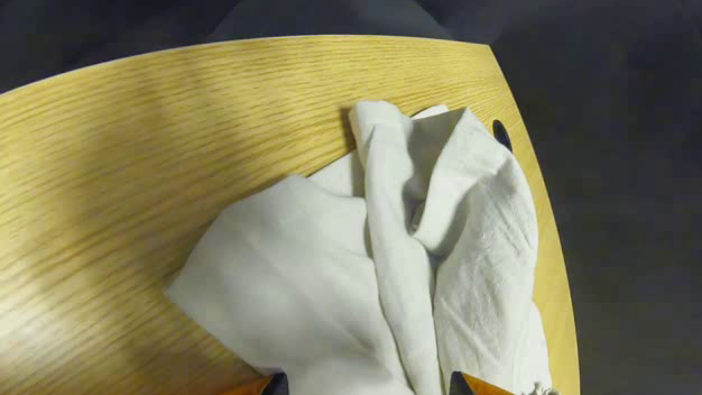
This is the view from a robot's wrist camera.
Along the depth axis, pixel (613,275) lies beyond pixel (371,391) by 12.4 inches.
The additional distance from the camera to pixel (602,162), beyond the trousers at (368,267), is 10.2 inches.
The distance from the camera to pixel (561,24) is 15.1 inches.
